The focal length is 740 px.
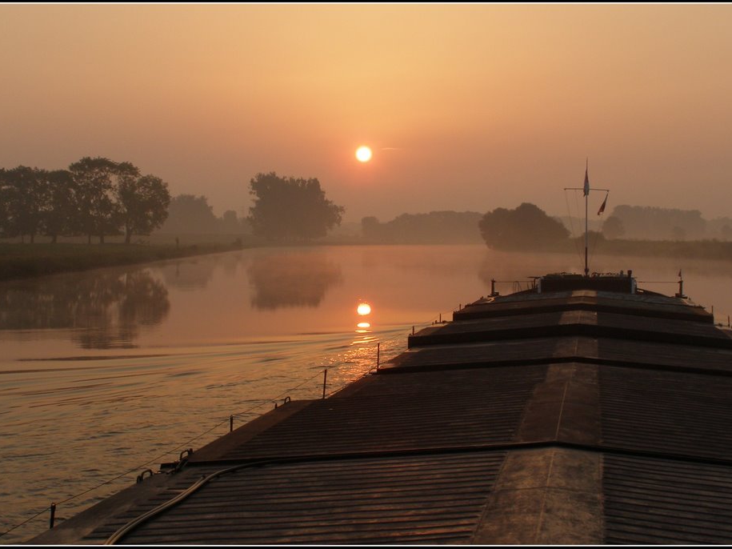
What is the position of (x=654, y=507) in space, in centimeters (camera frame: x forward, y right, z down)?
(1083, 425, 343)

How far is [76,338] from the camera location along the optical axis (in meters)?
39.8

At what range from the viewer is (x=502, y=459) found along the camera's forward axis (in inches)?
519

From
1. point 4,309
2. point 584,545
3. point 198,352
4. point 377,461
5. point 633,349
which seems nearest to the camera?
point 584,545

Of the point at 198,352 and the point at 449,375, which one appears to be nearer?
the point at 449,375

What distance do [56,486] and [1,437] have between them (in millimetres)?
4413

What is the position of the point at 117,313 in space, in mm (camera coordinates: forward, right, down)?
(52372, -17445, 2727)

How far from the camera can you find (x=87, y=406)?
2383cm

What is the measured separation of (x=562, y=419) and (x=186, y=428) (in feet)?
37.3

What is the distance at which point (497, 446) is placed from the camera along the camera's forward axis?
13.9m

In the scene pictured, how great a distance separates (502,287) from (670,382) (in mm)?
59747

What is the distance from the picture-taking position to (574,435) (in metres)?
14.1

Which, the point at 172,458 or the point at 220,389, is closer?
the point at 172,458

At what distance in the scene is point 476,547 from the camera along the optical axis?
9443 millimetres

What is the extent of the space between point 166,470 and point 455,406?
6.95 metres

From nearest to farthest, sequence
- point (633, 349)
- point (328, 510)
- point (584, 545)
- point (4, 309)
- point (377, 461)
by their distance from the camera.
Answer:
1. point (584, 545)
2. point (328, 510)
3. point (377, 461)
4. point (633, 349)
5. point (4, 309)

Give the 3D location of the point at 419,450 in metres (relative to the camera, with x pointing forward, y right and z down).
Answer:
(14.34, 1.04, 3.40)

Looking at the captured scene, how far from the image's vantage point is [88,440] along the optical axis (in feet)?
66.4

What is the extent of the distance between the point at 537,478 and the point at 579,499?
1050 millimetres

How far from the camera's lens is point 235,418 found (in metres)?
22.7

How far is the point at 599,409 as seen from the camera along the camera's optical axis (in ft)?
53.8

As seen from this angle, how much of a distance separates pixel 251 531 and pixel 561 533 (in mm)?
4422

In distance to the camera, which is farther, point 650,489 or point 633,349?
point 633,349
